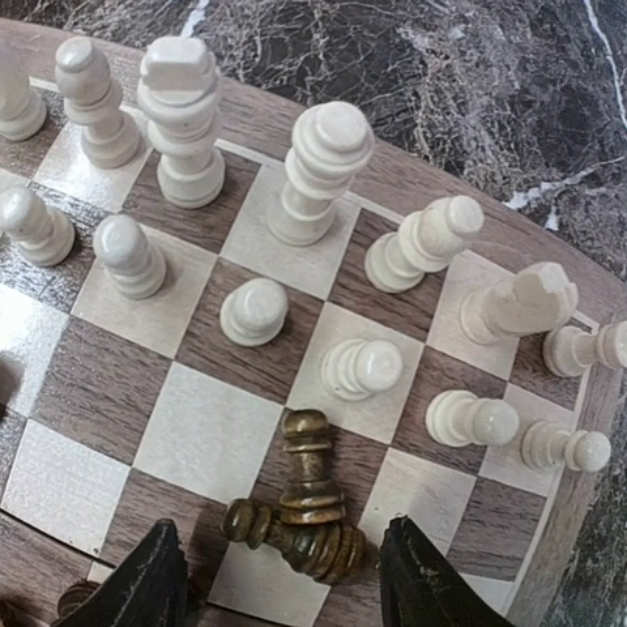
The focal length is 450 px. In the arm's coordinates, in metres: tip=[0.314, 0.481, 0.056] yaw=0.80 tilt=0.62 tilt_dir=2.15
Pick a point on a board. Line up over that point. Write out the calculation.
Board: at (129, 417)
Spot straight below the gripper: (282, 539)
Error right in the picture ≈ -0.037 m
Error up in the picture ≈ 0.028 m
Picture right, in the arm's axes = (cos(yaw), sin(yaw)) = (cos(0.80), sin(0.80)) = (0.697, 0.717)
Picture up, in the arm's axes = (-sin(yaw), cos(yaw)) = (-0.717, 0.697)
Move = error right × picture right + error up × picture up = -0.037 × (0.697, 0.717) + 0.028 × (-0.717, 0.697) = (-0.046, -0.007) m
Target = tip + move = (0.314, 0.481) + (-0.046, -0.007) = (0.268, 0.474) m
Length of the move = √((-0.046)² + (-0.007)²) = 0.047 m
Lined up to begin with (within 0.02 m)? 0.047 ≥ 0.02, so no
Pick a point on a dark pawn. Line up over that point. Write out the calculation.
Dark pawn: at (312, 497)
Spot straight below the gripper: (282, 539)
Error right in the picture ≈ 0.007 m
Error up in the picture ≈ 0.010 m
Picture right, in the arm's axes = (cos(yaw), sin(yaw)) = (cos(0.80), sin(0.80)) = (0.697, 0.717)
Picture up, in the arm's axes = (-sin(yaw), cos(yaw)) = (-0.717, 0.697)
Move = error right × picture right + error up × picture up = 0.007 × (0.697, 0.717) + 0.010 × (-0.717, 0.697) = (-0.002, 0.012) m
Target = tip + move = (0.314, 0.481) + (-0.002, 0.012) = (0.312, 0.493) m
Length of the move = √((-0.002)² + 0.012²) = 0.012 m
Lined up to begin with (within 0.02 m)? 0.012 < 0.02, so yes
